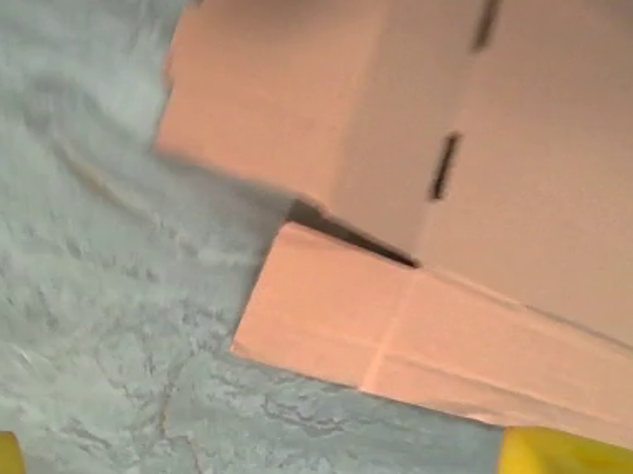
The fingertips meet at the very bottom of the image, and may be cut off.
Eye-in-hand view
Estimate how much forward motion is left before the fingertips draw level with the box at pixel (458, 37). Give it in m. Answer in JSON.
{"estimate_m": 0.111}
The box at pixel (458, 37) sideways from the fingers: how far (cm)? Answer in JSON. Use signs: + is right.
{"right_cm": 5.5}
